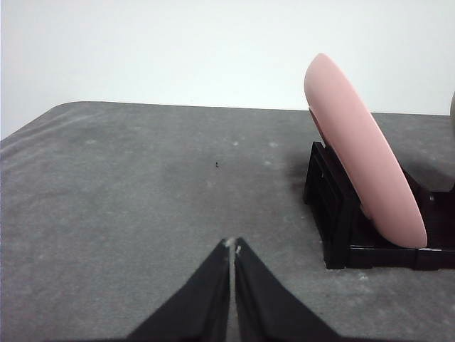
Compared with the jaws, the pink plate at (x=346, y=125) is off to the right.
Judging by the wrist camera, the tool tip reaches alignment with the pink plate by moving up.
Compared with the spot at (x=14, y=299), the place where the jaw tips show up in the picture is higher.
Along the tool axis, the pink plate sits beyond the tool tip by 12.2 centimetres.
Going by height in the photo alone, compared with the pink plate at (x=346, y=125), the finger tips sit lower.
